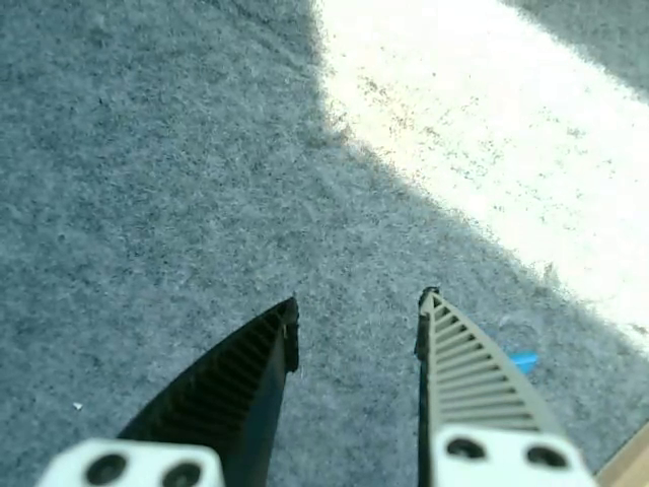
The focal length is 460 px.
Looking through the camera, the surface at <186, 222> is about 16.3cm away.
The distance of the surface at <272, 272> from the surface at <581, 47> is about 14.6cm.
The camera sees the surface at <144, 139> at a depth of 16.2cm.
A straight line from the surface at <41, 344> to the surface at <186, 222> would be 6.4cm long.
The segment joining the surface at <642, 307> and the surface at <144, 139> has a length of 19.6cm.
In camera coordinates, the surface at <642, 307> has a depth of 17.7cm.
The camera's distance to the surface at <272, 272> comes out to 16.5cm.
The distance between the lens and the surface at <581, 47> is 17.7cm.
